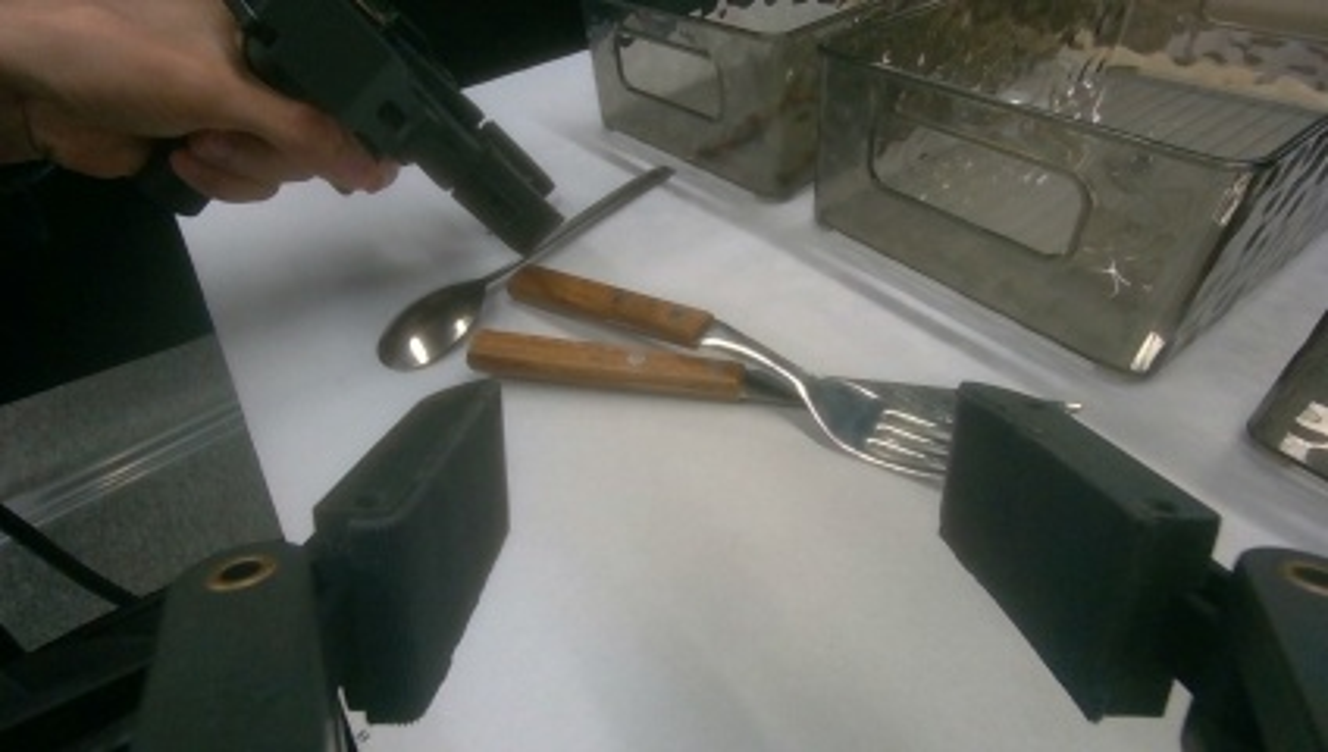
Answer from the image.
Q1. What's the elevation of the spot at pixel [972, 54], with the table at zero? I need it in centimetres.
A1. Its height is 4.5 centimeters.

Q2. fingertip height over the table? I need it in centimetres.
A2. The tips are 8.4 centimeters up.

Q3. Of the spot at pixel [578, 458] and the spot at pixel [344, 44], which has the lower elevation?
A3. The spot at pixel [578, 458] is lower.

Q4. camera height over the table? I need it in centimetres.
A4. It's 16.6 centimeters up.

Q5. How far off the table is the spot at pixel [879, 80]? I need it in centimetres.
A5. Its height is 7.2 centimeters.

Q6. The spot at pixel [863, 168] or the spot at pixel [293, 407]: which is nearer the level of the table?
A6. It's the spot at pixel [293, 407].

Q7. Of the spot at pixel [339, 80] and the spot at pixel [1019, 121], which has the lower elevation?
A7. The spot at pixel [1019, 121] is lower.

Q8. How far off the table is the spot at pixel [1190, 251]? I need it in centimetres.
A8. It's 5.0 centimeters up.

